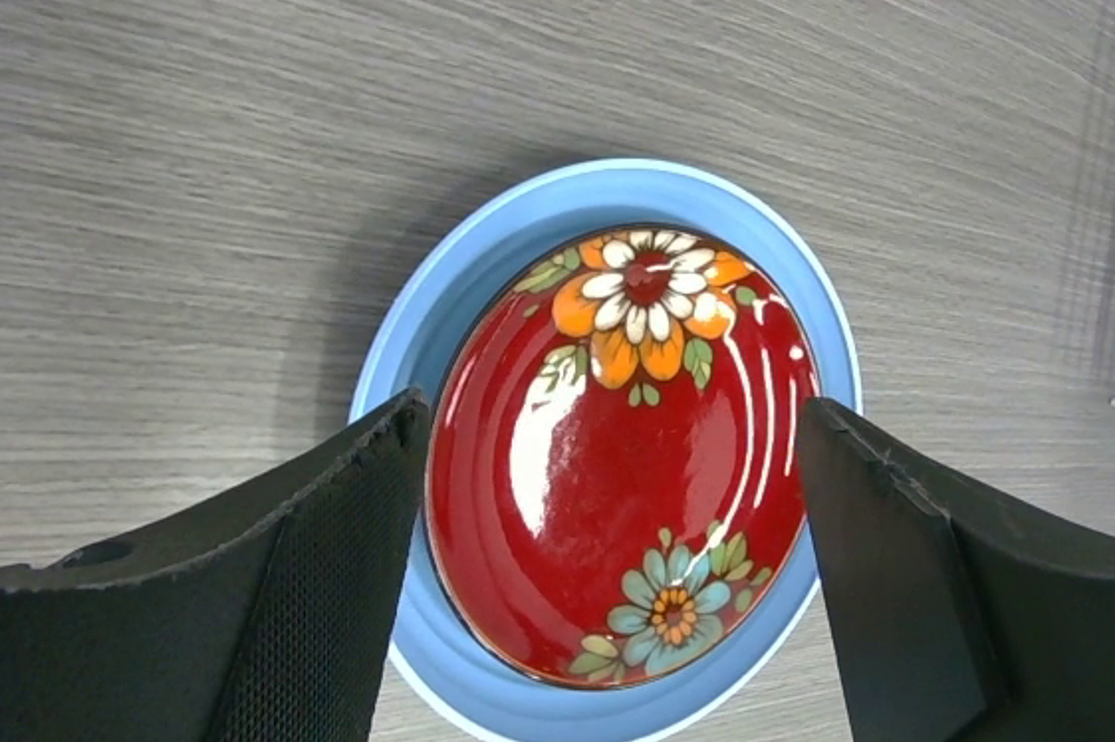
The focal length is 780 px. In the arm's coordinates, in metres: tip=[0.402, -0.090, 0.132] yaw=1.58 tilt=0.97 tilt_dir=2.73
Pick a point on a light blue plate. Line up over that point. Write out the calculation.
Light blue plate: pixel (518, 715)
Where the gripper would land: (460, 370)
Offset right in the image ≈ 0.020 m
Offset up in the image ≈ -0.110 m
Image right, in the arm's axes = (cos(yaw), sin(yaw)) = (cos(1.58), sin(1.58)) = (-0.009, 1.000)
Image up, in the arm's axes = (-sin(yaw), cos(yaw)) = (-1.000, -0.009)
Move = offset right × image right + offset up × image up = 0.020 × (-0.009, 1.000) + (-0.110) × (-1.000, -0.009) = (0.110, 0.021) m
New position = tip + move = (0.402, -0.090) + (0.110, 0.021) = (0.512, -0.069) m
Length of the move = √(0.110² + 0.021²) = 0.112 m
Lined up before moving (within 0.02 m)? 0.112 ≥ 0.02, so no
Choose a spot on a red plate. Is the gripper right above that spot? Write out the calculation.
Red plate: pixel (616, 498)
Where the gripper would land: (460, 370)
Offset right in the image ≈ 0.059 m
Offset up in the image ≈ -0.049 m
Image right, in the arm's axes = (cos(yaw), sin(yaw)) = (cos(1.58), sin(1.58)) = (-0.009, 1.000)
Image up, in the arm's axes = (-sin(yaw), cos(yaw)) = (-1.000, -0.009)
Move = offset right × image right + offset up × image up = 0.059 × (-0.009, 1.000) + (-0.049) × (-1.000, -0.009) = (0.048, 0.059) m
New position = tip + move = (0.402, -0.090) + (0.048, 0.059) = (0.450, -0.031) m
Length of the move = √(0.048² + 0.059²) = 0.076 m
Lined up (within 0.02 m)? 0.076 ≥ 0.02, so no
